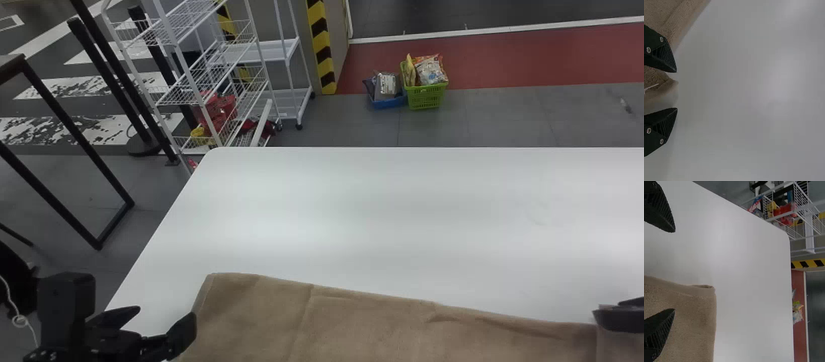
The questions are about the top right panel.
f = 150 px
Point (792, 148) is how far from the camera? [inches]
The depth is 11.0 in.

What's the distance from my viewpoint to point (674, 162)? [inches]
Its depth is about 7.3 in.

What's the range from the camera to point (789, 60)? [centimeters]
Looks like 33.5 cm.

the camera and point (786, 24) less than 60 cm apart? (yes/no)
yes

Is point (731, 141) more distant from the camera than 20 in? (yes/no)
no

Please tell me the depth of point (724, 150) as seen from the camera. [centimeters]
Somewhere near 22.0 cm.

